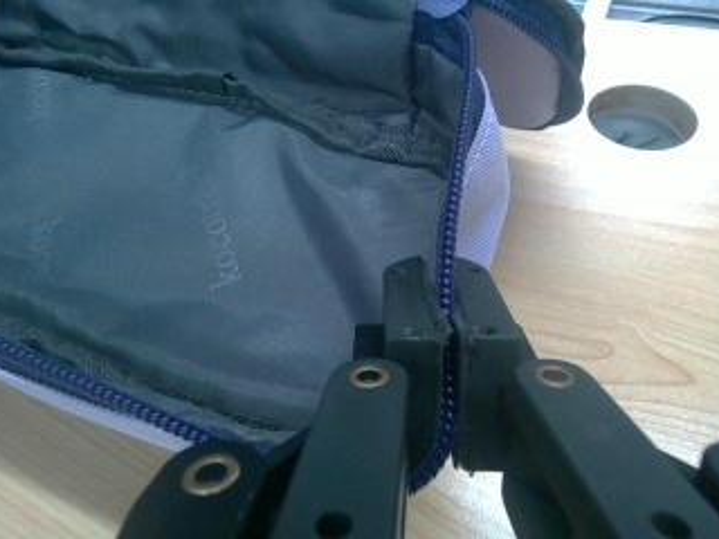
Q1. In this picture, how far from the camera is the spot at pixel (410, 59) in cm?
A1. About 13.4 cm.

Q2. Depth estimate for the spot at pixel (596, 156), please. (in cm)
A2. About 21.4 cm.

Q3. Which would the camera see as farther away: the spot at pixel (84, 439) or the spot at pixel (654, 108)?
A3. The spot at pixel (654, 108).

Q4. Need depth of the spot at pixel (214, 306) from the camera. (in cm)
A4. About 11.1 cm.

